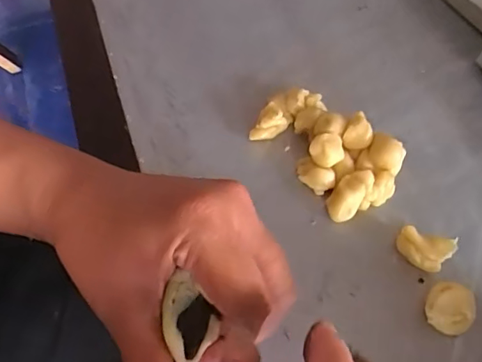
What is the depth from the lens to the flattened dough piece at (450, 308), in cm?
26.7
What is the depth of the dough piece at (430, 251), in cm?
29.2
